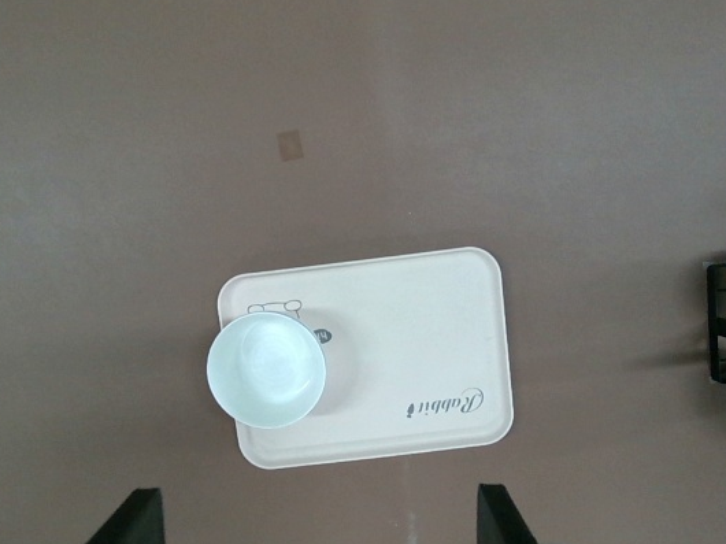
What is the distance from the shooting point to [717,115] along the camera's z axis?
563 millimetres

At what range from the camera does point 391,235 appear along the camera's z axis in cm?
57.2

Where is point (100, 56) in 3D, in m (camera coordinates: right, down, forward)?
(-0.274, -0.225, 0.558)

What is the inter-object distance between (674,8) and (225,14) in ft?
1.511

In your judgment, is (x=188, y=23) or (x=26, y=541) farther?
(x=26, y=541)

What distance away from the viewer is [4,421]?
1.928ft

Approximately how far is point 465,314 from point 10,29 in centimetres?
56.5

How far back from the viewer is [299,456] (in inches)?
23.16

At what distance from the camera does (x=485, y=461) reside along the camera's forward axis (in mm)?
590

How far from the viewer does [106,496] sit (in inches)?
23.37

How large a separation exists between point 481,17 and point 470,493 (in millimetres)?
515

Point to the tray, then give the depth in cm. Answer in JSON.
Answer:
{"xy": [434, 330], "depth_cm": 57.8}

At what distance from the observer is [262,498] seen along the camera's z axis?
0.594m

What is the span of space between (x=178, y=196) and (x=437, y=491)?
0.435 meters

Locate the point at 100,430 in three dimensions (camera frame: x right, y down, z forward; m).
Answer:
(-0.298, 0.180, 0.588)

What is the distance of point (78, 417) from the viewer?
587 millimetres
